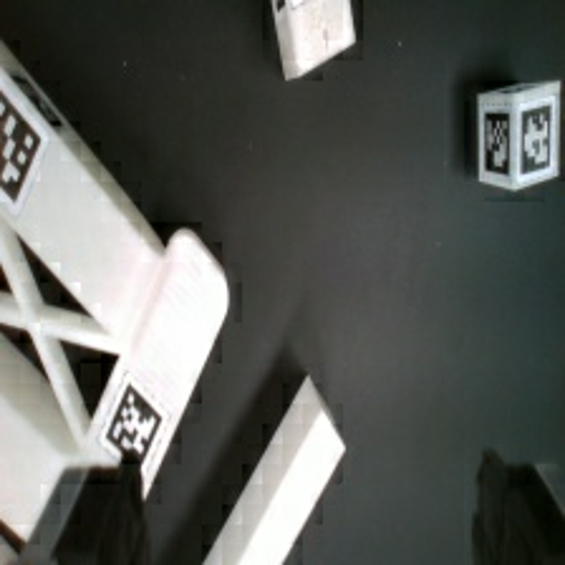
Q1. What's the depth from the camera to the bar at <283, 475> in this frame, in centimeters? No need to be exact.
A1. Roughly 22 centimeters.

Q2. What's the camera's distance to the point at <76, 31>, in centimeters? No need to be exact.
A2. Roughly 20 centimeters.

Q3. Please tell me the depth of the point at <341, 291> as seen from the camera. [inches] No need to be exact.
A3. Roughly 10 inches.

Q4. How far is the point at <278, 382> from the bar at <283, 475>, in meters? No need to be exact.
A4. Roughly 0.03 meters.

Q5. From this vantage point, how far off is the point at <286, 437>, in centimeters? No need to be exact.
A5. Roughly 24 centimeters.

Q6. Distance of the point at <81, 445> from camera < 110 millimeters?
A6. No.

